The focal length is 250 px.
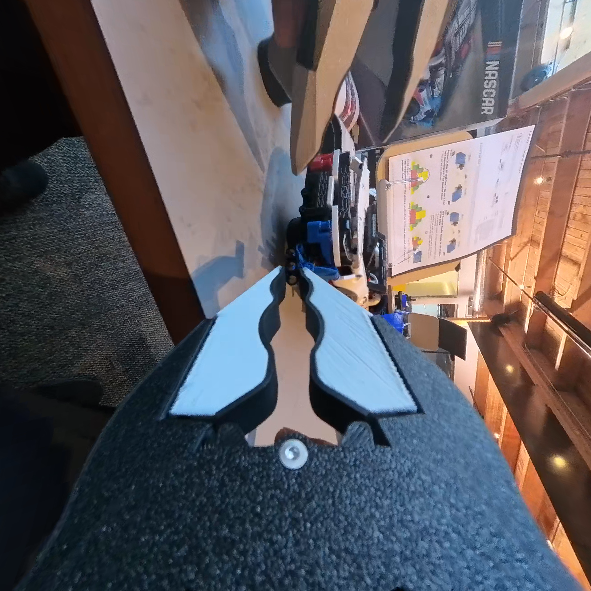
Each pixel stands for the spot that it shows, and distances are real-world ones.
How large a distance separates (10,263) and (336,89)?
2.473ft

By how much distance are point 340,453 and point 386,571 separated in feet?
0.057

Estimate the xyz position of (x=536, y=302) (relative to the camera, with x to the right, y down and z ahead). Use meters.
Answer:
(4.276, 0.129, 4.408)

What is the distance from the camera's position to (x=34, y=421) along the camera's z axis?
140 millimetres

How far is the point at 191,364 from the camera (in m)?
0.076

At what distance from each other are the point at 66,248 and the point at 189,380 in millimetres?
793

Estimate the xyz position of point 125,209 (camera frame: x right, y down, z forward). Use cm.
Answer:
(-7.8, -4.0, 11.4)

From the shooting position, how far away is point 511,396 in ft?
14.520

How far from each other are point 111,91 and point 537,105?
672.4 cm

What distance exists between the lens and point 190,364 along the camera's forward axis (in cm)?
7.6

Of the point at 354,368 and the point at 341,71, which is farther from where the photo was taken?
the point at 341,71

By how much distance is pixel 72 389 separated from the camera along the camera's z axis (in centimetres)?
59.2

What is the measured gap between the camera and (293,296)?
0.242 metres

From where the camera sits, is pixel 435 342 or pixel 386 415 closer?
pixel 386 415

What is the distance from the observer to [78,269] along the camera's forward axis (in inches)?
25.54

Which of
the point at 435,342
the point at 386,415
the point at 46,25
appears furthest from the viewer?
the point at 435,342

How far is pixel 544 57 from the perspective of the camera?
4074 millimetres

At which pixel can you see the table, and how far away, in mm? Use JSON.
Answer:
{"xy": [179, 134], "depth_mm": 117}
